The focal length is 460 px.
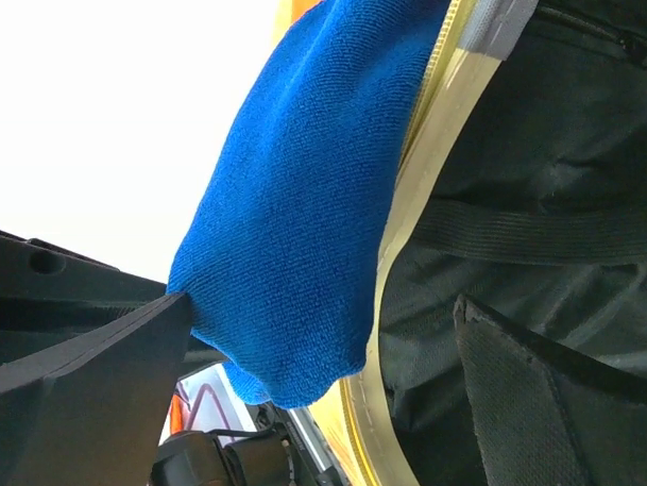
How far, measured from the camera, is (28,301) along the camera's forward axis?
139 millimetres

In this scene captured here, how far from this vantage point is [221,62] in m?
0.510

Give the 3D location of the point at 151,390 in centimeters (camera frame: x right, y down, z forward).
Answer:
(-4.4, 3.7, 11.7)

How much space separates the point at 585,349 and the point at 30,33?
0.500m

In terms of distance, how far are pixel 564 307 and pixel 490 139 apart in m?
0.096

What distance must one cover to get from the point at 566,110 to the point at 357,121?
100 millimetres

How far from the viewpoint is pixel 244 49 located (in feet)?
1.678

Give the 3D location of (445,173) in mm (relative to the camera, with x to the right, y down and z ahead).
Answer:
(47, -27, 174)

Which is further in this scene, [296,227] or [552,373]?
[296,227]

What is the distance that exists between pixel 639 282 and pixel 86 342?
198 mm

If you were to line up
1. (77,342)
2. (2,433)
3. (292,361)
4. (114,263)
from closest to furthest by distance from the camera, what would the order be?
(2,433) → (77,342) → (292,361) → (114,263)

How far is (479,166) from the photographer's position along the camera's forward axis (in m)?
0.181

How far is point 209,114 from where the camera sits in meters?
0.547

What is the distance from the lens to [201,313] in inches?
5.70

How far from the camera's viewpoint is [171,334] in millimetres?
130

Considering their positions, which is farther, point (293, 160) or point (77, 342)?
point (293, 160)

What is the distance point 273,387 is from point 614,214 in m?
0.144

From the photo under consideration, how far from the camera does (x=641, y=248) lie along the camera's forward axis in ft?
0.551

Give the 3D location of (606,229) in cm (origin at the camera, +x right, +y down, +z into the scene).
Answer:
(11.2, -0.5, 17.6)

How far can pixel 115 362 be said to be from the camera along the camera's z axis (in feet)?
0.322

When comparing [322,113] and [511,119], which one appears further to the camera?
[511,119]

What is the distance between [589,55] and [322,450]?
1.371 feet

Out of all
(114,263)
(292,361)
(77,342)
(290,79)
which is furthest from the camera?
(114,263)
